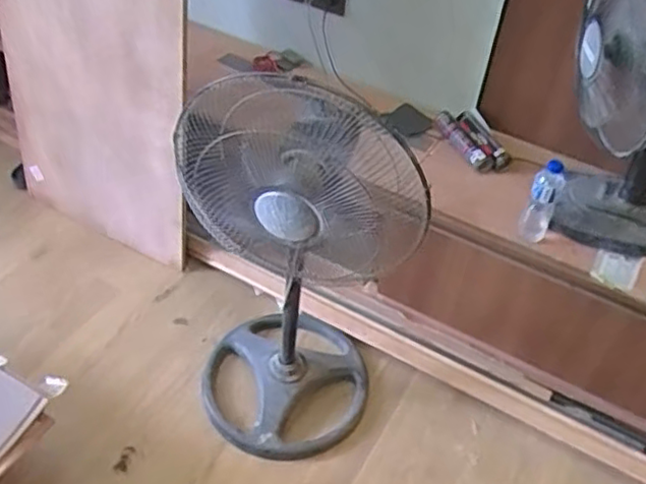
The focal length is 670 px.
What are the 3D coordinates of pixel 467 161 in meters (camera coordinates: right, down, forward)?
(0.359, -0.201, 1.667)

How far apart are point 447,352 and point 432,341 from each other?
45mm

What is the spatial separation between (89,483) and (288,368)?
1.631 ft

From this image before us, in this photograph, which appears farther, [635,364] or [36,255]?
[36,255]

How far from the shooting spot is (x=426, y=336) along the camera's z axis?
5.617 feet

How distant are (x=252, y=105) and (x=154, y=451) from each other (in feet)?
2.868

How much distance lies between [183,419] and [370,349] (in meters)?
0.495

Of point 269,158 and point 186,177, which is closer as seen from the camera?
point 269,158

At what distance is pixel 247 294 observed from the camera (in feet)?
6.162

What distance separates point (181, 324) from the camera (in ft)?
5.818

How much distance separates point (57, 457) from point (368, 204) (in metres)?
0.922

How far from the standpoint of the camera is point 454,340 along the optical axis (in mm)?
1700

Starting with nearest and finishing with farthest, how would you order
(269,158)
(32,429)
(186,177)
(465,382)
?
(269,158) < (186,177) < (32,429) < (465,382)

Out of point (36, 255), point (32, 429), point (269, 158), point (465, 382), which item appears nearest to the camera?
point (269, 158)

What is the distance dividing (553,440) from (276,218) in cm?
92.4

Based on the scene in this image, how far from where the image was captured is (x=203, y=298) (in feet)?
6.017

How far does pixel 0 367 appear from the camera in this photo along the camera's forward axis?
4.533 ft

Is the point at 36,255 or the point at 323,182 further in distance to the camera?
the point at 36,255

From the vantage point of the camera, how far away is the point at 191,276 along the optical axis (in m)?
1.923

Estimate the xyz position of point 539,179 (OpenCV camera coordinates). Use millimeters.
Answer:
(451, -130, 1397)

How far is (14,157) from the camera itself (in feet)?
7.570

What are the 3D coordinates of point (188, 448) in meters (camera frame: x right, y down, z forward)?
(-0.305, 0.470, 1.524)

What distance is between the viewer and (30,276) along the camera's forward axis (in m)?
1.897
